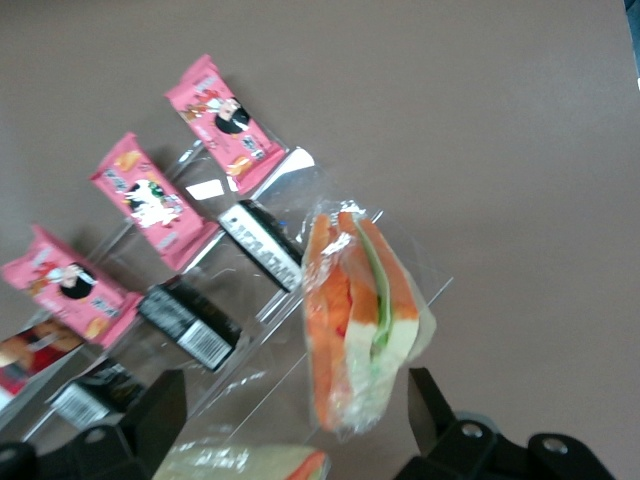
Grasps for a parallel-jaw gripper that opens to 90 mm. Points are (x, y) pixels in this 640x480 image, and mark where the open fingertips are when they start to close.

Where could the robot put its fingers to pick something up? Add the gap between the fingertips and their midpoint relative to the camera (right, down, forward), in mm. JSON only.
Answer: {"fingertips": [[197, 152], [256, 109]], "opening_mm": 71, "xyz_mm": [-95, -107, 374]}

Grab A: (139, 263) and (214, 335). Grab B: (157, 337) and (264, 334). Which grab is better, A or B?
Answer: B

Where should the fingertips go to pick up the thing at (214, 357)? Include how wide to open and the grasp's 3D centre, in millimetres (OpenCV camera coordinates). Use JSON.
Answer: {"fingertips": [[147, 286], [225, 368]], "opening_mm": 89, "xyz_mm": [-108, 69, 303]}

